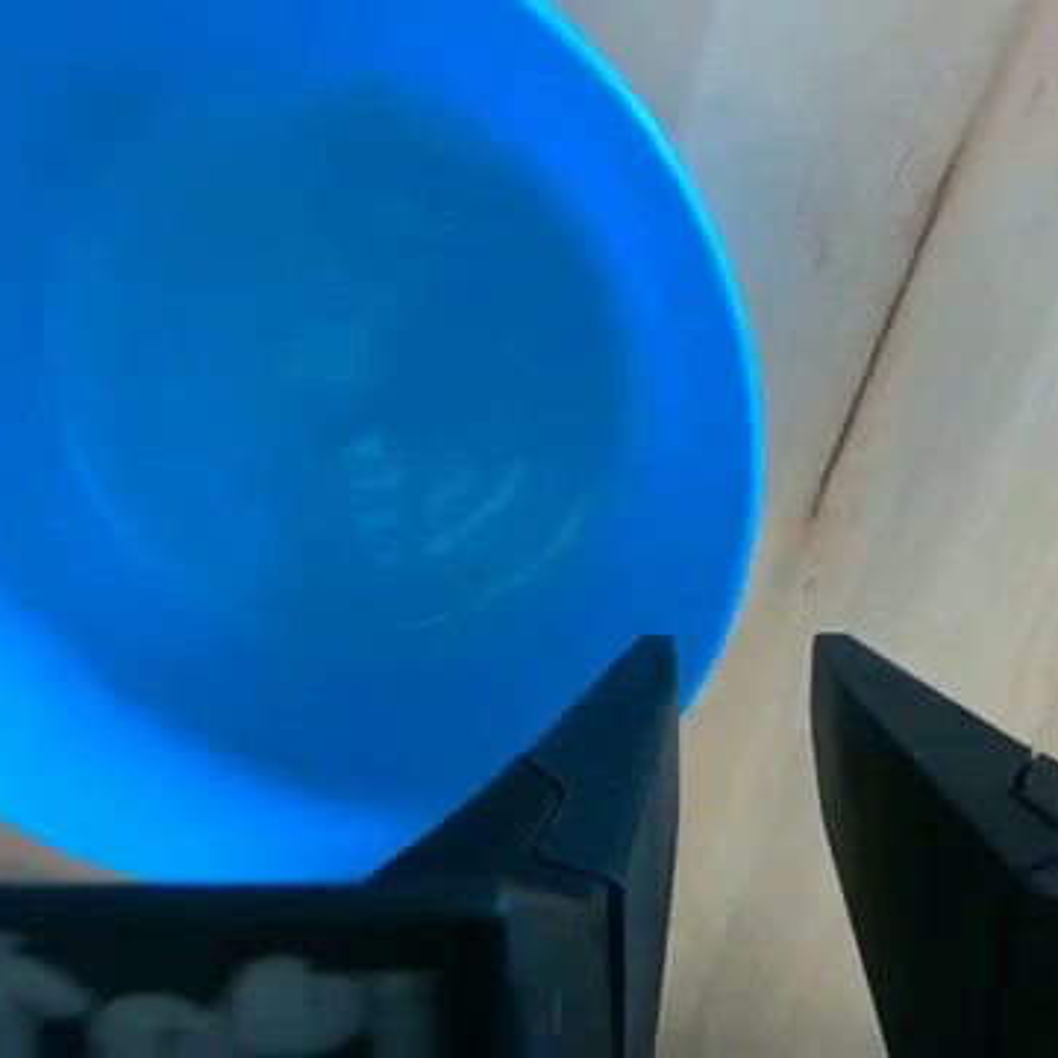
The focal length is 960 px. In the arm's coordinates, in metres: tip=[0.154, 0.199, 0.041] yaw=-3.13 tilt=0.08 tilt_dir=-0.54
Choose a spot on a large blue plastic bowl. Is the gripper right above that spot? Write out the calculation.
Large blue plastic bowl: pixel (251, 392)
Going straight down, the gripper lands at: (762, 539)
Offset right in the picture ≈ -0.080 m
Offset up in the picture ≈ 0.025 m
Picture right, in the arm's axes = (cos(yaw), sin(yaw)) = (cos(-3.13), sin(-3.13)) = (-1.000, -0.012)
Picture up, in the arm's axes = (-sin(yaw), cos(yaw)) = (0.012, -1.000)
Move = offset right · picture right + offset up · picture up = -0.080 · (-1.000, -0.012) + 0.025 · (0.012, -1.000) = (0.080, -0.024) m
Target = tip + move = (0.154, 0.199) + (0.080, -0.024) = (0.234, 0.175) m
Distance to move = √(0.080² + (-0.024)²) = 0.084 m
Lined up (within 0.02 m)? 0.084 ≥ 0.02, so no
